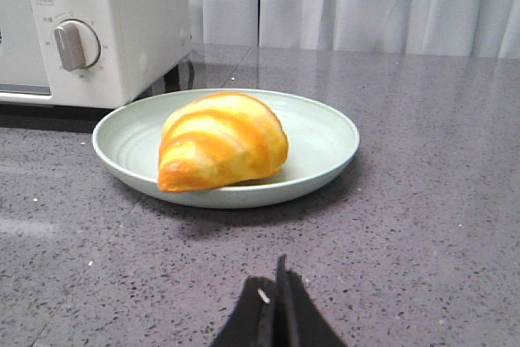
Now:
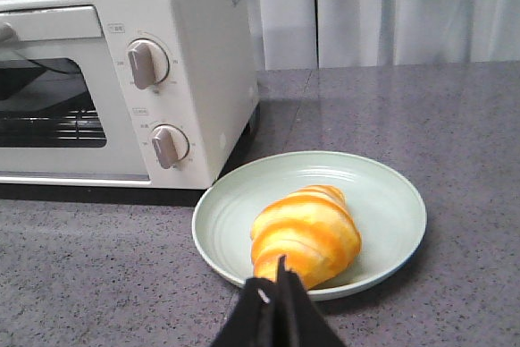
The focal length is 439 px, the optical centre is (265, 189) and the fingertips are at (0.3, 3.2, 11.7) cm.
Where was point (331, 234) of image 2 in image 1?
[254, 128]
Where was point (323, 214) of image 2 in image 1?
[247, 106]
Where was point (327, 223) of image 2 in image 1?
[251, 115]
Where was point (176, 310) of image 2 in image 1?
[60, 218]
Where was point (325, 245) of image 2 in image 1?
[247, 138]
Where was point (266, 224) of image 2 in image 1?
[181, 115]
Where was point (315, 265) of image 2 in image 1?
[234, 154]
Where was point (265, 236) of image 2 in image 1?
[178, 124]
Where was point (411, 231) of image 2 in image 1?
[342, 155]
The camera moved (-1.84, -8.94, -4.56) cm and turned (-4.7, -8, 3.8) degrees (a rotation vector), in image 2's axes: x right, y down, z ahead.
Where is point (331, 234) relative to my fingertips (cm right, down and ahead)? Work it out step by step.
In image 1: (254, 128)
Lens distortion: small
Corrected for the turn = (254, 128) rotated by (4.7, 8, -3.8) degrees = (310, 89)
Disparity in y = 89 - 234 = -145 px
Pixels from centre = 89 - 189 = -100 px
Depth = (focal length * move down - pixels from centre * move ahead) / disparity = (439 * (-8.94) - (-100) * (-4.56)) / (-145) = (-3924.66 - 456) / (-145) = -4380.66 / (-145) = 30.2 cm
Right of the camera = (x - centre x) * depth / focal length = (331 - 265) * 30.2 / 439 = 4.5 cm
Down from the camera = (y - centre y) * depth / focal length = (234 - 189) * 30.2 / 439 = 3.1 cm
From the fingertips = (right, down, depth) - fingertips = (4.5, 3.1, 30.2) - (0.3, 3.2, 11.7) = (4.2, -0.1, 18.5) cm
Between the fingers? no
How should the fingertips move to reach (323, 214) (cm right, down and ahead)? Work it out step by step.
In image 1: (247, 106)
Lens distortion: small
Corrected for the turn = (247, 106) rotated by (4.7, 8, -3.8) degrees = (302, 67)
Disparity in y = 67 - 214 = -147 px
Pixels from centre = 67 - 189 = -122 px
Depth = (focal length * move down - pixels from centre * move ahead) / disparity = (439 * (-8.94) - (-122) * (-4.56)) / (-147) = (-3924.66 - 556.32) / (-147) = -4480.98 / (-147) = 30.5 cm
Right of the camera = (x - centre x) * depth / focal length = (323 - 265) * 30.5 / 439 = 4.0 cm
Down from the camera = (y - centre y) * depth / focal length = (214 - 189) * 30.5 / 439 = 1.7 cm
From the fingertips = (right, down, depth) - fingertips = (4.0, 1.7, 30.5) - (0.3, 3.2, 11.7) = (3.7, -1.5, 18.8) cm
Between the fingers? no
